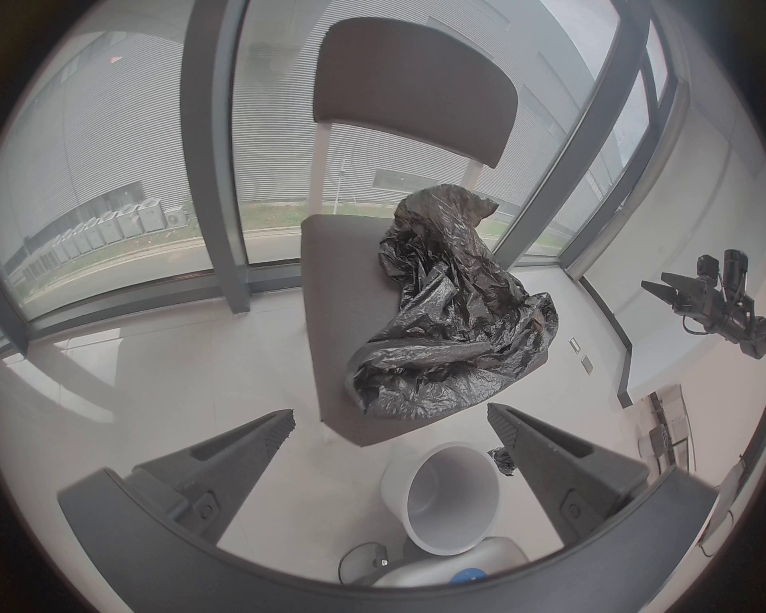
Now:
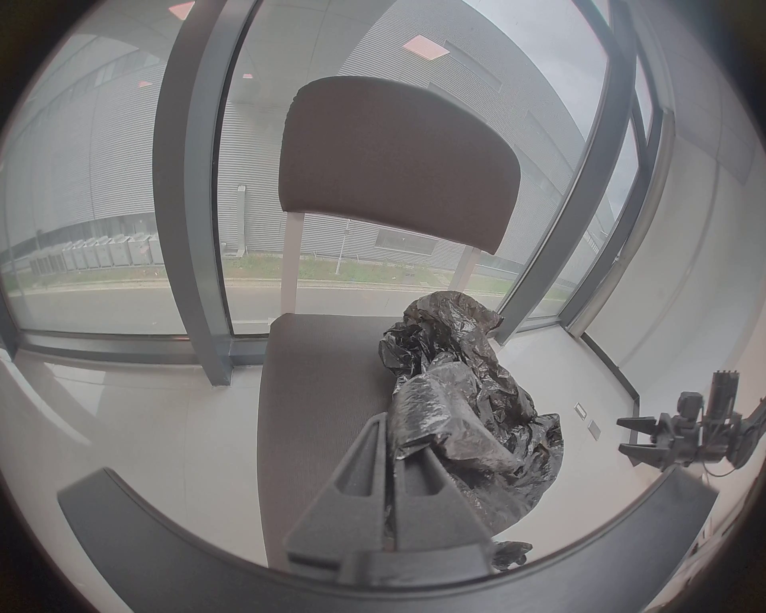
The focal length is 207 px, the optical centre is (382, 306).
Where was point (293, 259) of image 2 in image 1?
[321, 164]
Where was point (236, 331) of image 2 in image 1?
[251, 260]
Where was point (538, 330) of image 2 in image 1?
[536, 268]
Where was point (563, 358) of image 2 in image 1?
[560, 296]
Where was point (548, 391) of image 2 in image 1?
hidden
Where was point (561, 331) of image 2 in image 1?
[560, 272]
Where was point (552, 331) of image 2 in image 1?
[551, 270]
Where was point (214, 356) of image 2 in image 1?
[236, 283]
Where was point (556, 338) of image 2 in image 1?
[555, 277]
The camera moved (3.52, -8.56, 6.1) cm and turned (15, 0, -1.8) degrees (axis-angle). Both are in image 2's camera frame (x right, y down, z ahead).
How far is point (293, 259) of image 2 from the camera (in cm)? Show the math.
Match in image 1: (321, 164)
Lens distortion: too large to triangulate
Depth ~ 28.4 cm
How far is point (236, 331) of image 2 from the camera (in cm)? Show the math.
Match in image 1: (251, 260)
Lens distortion: too large to triangulate
Depth ~ 62.8 cm
